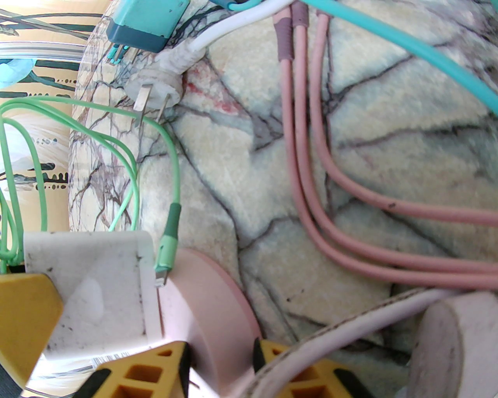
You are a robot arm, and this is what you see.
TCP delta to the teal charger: Left 5.5 cm, up 12.5 cm, forward 10.6 cm
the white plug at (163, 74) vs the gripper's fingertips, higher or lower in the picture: Higher
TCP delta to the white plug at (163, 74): Left 3.3 cm, up 8.8 cm, forward 7.6 cm
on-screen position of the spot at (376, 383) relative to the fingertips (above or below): Below
